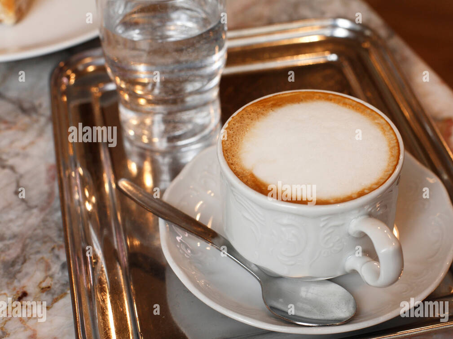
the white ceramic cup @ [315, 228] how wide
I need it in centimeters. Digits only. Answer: 8.7
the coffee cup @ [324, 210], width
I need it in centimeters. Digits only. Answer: 9.5
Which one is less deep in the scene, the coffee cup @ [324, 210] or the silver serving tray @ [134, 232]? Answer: coffee cup
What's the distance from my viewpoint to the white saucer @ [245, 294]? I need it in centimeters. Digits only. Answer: 42.8
